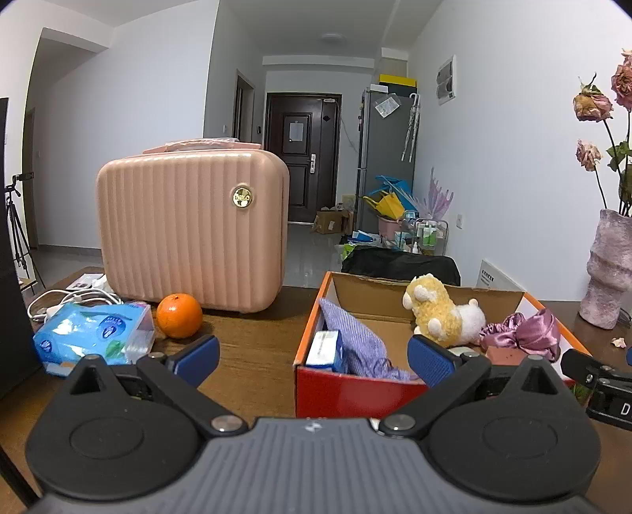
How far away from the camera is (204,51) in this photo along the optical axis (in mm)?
2026

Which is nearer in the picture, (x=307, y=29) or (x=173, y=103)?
(x=173, y=103)

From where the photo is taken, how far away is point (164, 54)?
201.4 cm

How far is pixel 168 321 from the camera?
1.093 feet

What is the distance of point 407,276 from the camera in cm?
116.2

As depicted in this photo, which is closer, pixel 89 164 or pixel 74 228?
pixel 89 164

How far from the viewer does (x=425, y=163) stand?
2.407 meters

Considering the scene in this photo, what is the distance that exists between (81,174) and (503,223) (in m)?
3.767

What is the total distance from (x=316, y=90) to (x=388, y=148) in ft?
6.986

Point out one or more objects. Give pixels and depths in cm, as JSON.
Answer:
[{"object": "blue tissue pack", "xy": [92, 332], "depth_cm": 24.8}, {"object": "pink hard case", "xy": [194, 225], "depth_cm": 37.2}, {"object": "purple satin pouch", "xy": [529, 332], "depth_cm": 28.2}, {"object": "lilac striped cloth", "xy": [355, 339], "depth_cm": 27.8}]

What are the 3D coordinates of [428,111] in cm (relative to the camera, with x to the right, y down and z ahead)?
(101.4, -136.7, 224.3)

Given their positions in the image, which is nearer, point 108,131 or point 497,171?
point 497,171

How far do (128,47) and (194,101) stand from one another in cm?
118.2

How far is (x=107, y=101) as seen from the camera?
7.045 feet

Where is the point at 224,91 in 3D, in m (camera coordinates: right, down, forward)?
(-0.930, -1.795, 2.589)

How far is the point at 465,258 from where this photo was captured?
1596 mm

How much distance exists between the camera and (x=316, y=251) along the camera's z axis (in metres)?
3.440

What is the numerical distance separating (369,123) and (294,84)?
2.127 meters
